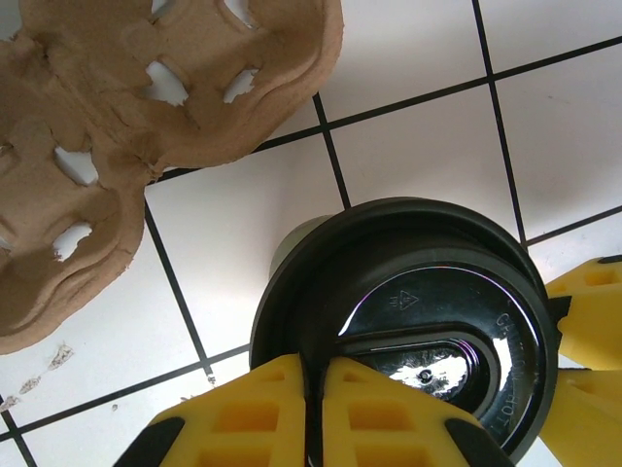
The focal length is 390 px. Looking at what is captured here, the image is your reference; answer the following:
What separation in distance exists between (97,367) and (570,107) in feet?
0.99

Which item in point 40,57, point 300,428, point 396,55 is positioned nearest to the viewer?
point 300,428

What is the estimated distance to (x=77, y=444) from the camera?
0.20 m

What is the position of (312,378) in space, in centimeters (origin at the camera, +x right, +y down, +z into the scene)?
(0.1, 3.3, 8.8)

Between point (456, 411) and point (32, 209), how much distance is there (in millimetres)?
196

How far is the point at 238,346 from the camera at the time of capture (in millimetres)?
210

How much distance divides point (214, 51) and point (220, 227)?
3.36 inches

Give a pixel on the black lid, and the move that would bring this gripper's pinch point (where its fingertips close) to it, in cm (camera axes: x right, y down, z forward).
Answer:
[418, 321], offset (2.5, -1.3, -0.1)

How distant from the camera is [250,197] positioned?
0.655 feet

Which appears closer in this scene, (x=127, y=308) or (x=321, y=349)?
(x=321, y=349)

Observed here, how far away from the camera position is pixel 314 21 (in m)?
0.15

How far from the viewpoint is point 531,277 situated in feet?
0.35

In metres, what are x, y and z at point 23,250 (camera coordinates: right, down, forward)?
(-0.135, 0.007, 0.180)

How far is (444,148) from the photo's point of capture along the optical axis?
0.21m

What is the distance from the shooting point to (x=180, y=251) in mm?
197

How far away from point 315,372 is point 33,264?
0.530ft

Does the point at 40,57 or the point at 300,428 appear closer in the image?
the point at 300,428

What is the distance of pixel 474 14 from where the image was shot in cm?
20.7
